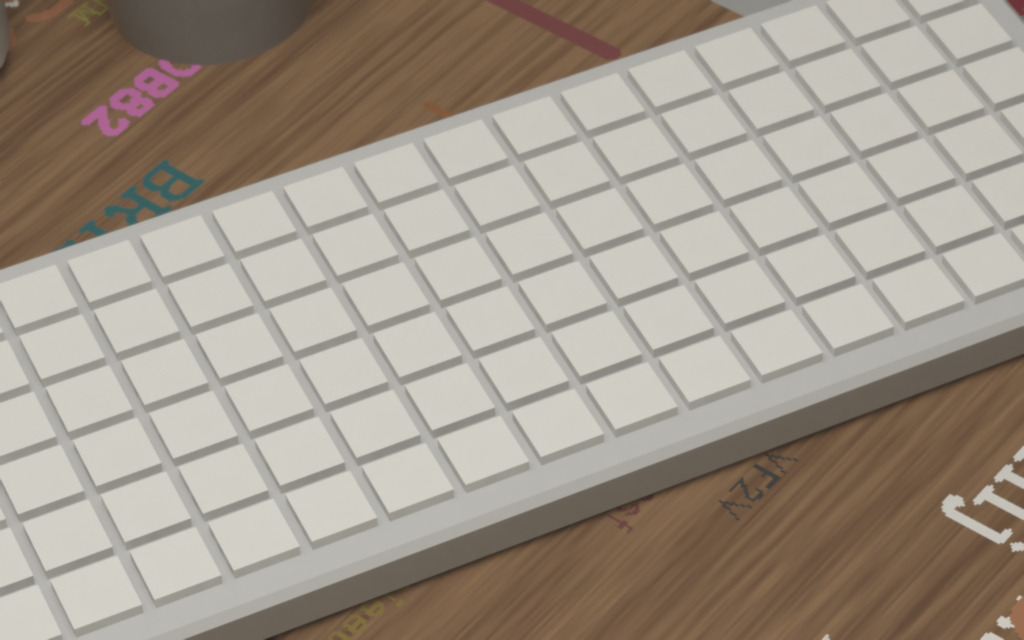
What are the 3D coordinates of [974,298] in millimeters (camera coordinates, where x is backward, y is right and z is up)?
(-870, 110, 5)

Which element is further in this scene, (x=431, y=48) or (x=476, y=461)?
(x=431, y=48)

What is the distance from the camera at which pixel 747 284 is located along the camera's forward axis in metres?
0.875

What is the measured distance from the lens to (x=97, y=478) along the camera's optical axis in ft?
2.756

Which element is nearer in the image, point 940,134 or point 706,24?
point 940,134

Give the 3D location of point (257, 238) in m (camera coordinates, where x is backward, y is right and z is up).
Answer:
(-0.893, -0.062, 0.020)

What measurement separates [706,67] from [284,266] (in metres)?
0.126

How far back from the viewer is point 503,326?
0.869 meters

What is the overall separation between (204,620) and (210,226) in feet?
0.413

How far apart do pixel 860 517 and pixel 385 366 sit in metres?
0.118

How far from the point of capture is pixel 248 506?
83.6 cm

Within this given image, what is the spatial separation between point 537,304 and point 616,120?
0.221ft

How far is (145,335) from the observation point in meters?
0.872

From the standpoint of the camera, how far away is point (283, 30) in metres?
0.967

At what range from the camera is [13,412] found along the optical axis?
2.808 feet

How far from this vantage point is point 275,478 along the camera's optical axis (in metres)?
0.838

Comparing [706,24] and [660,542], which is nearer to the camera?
[660,542]
